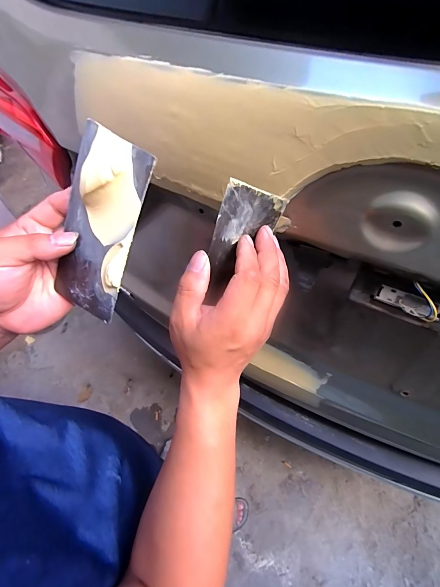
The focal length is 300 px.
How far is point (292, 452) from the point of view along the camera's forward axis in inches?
45.62

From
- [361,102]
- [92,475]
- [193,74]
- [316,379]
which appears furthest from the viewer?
[316,379]

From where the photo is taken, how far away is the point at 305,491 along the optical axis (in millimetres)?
1070

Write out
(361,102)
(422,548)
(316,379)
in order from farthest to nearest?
(422,548) → (316,379) → (361,102)

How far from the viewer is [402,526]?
98.5cm

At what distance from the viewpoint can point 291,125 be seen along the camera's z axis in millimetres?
227

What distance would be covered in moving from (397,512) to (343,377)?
1.037 metres

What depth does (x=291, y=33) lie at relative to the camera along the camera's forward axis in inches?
8.93

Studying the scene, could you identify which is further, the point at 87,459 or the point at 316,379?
the point at 316,379

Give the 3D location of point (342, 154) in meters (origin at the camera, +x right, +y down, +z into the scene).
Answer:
(0.087, -0.095, 0.221)

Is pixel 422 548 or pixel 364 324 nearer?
pixel 364 324

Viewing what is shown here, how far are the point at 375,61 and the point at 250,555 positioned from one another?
1.345 m

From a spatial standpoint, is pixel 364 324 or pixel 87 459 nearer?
pixel 87 459

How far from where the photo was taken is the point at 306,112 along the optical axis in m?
0.220

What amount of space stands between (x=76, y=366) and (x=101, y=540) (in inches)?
54.30

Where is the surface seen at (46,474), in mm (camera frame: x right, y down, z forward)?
(-159, 167, 257)

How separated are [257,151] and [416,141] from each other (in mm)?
109

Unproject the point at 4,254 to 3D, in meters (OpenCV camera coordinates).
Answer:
(-0.158, -0.026, 0.228)

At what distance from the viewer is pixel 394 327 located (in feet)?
1.105

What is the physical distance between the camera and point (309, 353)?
17.33 inches

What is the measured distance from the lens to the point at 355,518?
1.003 metres

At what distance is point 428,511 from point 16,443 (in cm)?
140.8

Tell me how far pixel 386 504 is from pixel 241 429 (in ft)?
2.030
